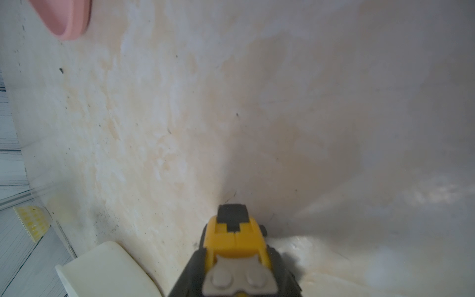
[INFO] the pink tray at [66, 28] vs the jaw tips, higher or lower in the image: Higher.
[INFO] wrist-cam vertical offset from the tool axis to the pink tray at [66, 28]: 11 cm up.
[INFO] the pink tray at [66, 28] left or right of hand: Left.
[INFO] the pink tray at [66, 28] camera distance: 12 cm.
